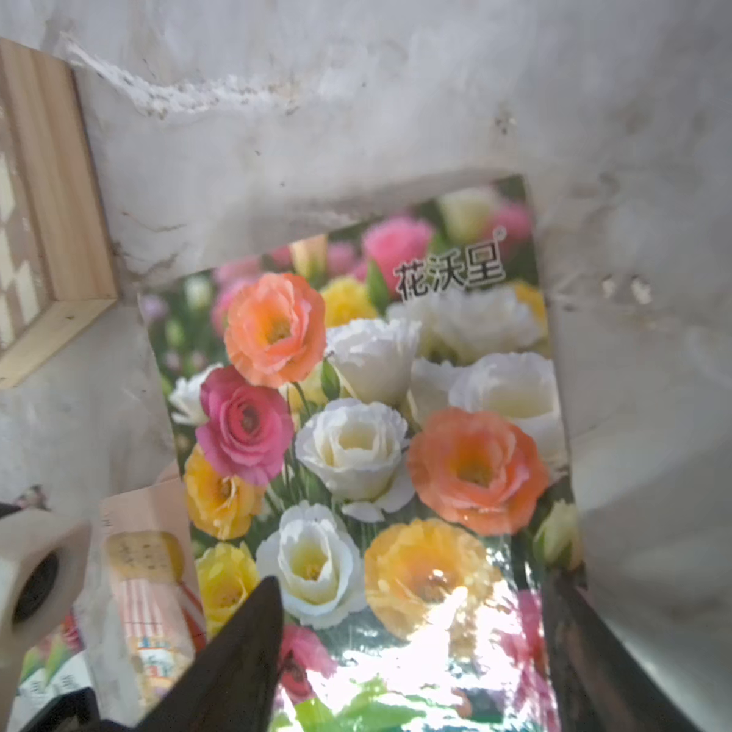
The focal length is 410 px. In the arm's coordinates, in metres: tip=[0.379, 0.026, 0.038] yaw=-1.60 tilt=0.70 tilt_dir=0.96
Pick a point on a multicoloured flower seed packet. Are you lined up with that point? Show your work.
Multicoloured flower seed packet: at (354, 357)
Going straight down, the gripper lands at: (431, 581)
Error right in the picture ≈ -0.023 m
Error up in the picture ≈ 0.050 m
Picture right, in the arm's axes = (cos(yaw), sin(yaw)) = (cos(-1.60), sin(-1.60)) = (-0.029, -1.000)
Picture up, in the arm's axes = (-sin(yaw), cos(yaw)) = (1.000, -0.029)
Move = error right × picture right + error up × picture up = -0.023 × (-0.029, -1.000) + 0.050 × (1.000, -0.029) = (0.051, 0.022) m
New position = tip + move = (0.379, 0.026) + (0.051, 0.022) = (0.430, 0.048) m
Distance to move = √(0.051² + 0.022²) = 0.056 m
Lined up (within 0.02 m)? 0.056 ≥ 0.02, so no
